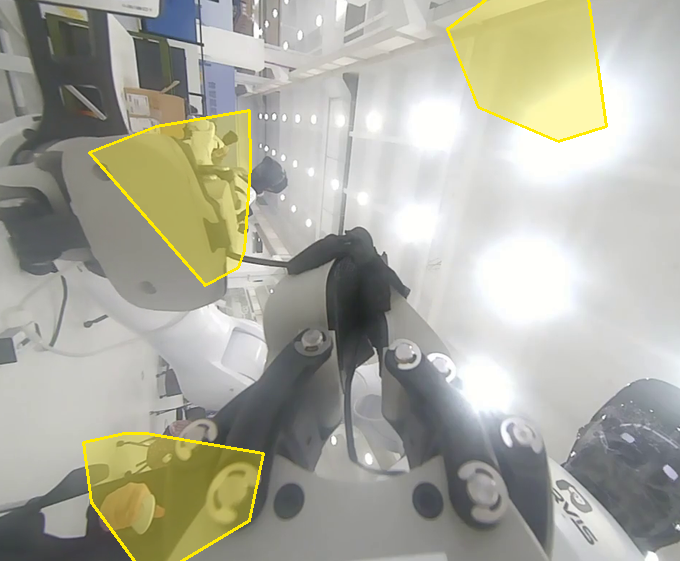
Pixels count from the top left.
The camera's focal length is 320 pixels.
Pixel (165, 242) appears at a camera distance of 0.11 metres.
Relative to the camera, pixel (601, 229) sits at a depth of 3.19 metres.
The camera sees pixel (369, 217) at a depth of 6.15 metres.
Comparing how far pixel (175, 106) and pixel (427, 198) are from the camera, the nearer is pixel (175, 106).
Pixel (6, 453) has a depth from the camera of 1.78 metres.
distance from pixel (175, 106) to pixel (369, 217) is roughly 4.57 metres
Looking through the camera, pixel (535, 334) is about 3.80 metres away.
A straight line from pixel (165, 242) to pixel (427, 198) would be 5.44 metres long.
